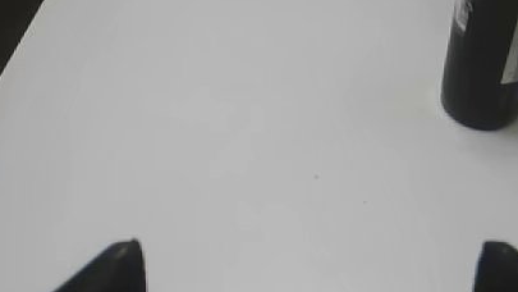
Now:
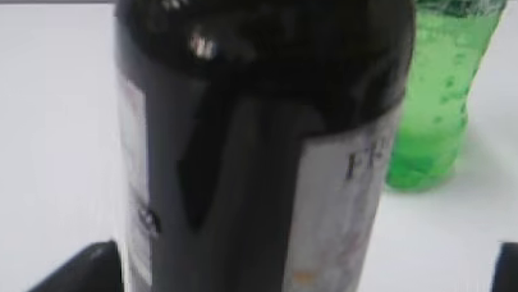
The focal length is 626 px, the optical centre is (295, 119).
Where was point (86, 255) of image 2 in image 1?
on the gripper
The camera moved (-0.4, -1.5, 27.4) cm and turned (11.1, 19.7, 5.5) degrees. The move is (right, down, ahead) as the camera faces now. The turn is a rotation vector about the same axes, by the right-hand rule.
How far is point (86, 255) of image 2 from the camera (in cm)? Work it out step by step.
Match in image 1: it moves with the camera, so can't triangulate
Depth by eye ~ 10.8 cm
